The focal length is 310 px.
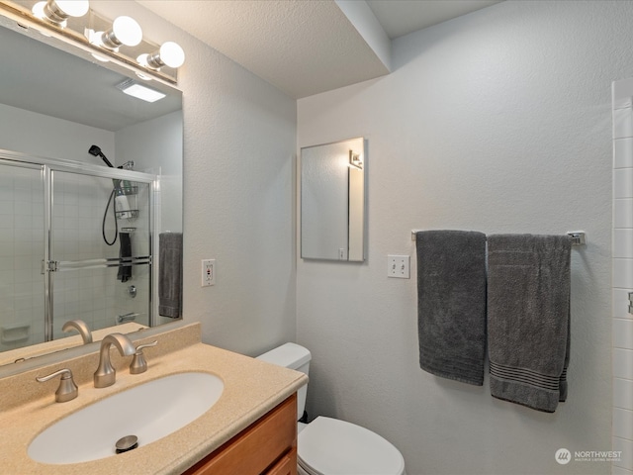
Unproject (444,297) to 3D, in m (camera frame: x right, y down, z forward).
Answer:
(0.56, 0.26, 1.35)

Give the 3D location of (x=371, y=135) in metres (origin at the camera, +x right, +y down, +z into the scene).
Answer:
(0.29, -0.55, 1.63)

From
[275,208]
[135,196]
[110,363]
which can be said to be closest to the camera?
[110,363]

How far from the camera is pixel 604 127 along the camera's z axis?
1.14 m

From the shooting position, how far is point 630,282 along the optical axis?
108 centimetres

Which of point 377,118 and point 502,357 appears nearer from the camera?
point 502,357

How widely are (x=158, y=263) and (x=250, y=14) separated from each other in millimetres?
1028

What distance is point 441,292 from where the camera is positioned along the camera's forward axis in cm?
135

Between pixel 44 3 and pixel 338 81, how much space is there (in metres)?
1.21

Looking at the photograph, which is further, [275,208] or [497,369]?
[275,208]

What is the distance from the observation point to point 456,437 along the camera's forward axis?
55.8 inches

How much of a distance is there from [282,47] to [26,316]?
53.8 inches

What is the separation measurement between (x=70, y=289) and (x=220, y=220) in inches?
24.0

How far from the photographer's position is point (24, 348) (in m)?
0.87

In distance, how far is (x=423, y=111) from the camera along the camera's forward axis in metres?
1.49

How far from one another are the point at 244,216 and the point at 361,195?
2.04 feet

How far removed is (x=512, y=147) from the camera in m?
1.29

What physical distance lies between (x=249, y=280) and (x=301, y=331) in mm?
540

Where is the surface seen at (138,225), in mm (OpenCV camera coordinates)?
(-673, -47, 1158)

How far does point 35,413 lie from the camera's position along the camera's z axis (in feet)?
2.60

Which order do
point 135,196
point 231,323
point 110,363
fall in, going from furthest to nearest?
point 231,323, point 135,196, point 110,363

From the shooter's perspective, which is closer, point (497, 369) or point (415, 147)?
point (497, 369)

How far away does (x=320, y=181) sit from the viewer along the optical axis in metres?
1.77
